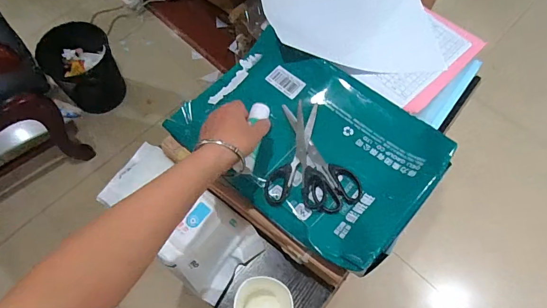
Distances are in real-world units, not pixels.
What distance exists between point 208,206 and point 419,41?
18.61 inches

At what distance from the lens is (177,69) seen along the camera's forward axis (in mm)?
1799

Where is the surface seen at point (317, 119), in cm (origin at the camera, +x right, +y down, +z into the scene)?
(6.6, -5.1, 55.0)

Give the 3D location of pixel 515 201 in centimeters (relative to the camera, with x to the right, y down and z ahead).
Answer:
(108.5, 21.5, 168.1)

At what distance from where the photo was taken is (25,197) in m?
1.664

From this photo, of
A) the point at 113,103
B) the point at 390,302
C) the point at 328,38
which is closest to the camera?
the point at 328,38

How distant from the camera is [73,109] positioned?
5.747ft

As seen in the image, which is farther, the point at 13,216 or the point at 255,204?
the point at 13,216

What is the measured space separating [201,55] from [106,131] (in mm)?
589

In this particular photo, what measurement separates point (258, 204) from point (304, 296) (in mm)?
151

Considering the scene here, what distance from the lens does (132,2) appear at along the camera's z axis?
1.986 metres

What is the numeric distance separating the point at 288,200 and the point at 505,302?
145.9 centimetres

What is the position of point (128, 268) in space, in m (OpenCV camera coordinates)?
(-0.121, 0.095, 0.304)

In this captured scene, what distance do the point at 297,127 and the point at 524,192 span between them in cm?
157.9

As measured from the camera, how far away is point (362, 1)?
2.261 feet

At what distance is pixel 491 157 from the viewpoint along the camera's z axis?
1719 mm

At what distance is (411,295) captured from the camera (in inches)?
55.64

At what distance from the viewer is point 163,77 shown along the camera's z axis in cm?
178.1

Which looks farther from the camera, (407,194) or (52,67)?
(52,67)

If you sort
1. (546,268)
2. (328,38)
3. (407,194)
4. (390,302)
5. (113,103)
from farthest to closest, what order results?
(113,103) > (546,268) > (390,302) > (328,38) > (407,194)

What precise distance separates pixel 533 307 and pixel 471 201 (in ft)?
1.540

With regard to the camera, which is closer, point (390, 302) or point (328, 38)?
point (328, 38)

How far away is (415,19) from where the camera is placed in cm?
68.5
